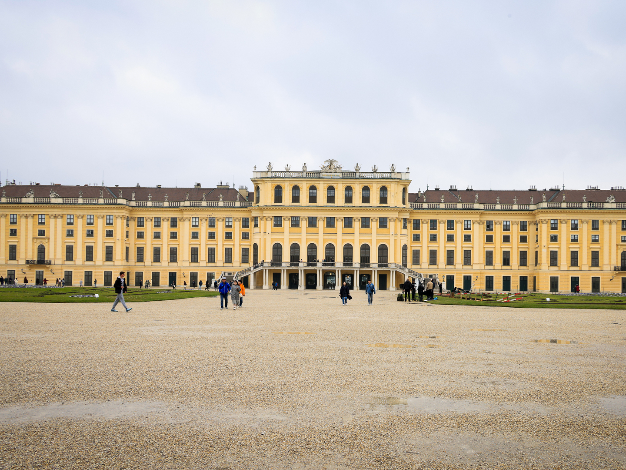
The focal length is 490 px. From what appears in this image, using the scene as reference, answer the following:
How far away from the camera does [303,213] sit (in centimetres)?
7004

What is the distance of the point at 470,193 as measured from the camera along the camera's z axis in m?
76.9

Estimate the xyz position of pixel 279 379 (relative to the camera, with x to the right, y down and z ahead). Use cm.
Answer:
(-67, 291, 1002)

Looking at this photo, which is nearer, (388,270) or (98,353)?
(98,353)

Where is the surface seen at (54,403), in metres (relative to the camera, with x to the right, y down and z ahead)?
(-4.29, 2.79, 8.45)

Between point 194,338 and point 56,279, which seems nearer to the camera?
point 194,338

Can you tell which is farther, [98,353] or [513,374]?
[98,353]

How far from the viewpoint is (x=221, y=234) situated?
74.0m

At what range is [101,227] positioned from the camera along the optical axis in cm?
7350

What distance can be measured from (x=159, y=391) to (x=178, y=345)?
5.27m

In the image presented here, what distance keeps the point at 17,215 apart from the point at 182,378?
75870 millimetres

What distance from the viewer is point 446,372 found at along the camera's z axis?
10.7m

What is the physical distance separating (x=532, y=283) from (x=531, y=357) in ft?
207

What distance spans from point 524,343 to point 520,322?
6709mm

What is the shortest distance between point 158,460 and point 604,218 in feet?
248

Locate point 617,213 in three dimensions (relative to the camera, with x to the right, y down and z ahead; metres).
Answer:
(42.99, -3.04, 67.68)

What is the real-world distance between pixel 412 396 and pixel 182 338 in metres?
9.11

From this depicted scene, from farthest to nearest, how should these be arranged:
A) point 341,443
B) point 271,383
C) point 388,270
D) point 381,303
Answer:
point 388,270 > point 381,303 > point 271,383 > point 341,443

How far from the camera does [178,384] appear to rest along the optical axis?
378 inches

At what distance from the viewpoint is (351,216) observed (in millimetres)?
69874

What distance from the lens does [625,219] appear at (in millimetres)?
67618

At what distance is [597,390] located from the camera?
9100mm

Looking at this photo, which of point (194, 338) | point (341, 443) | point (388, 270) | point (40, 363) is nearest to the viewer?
point (341, 443)
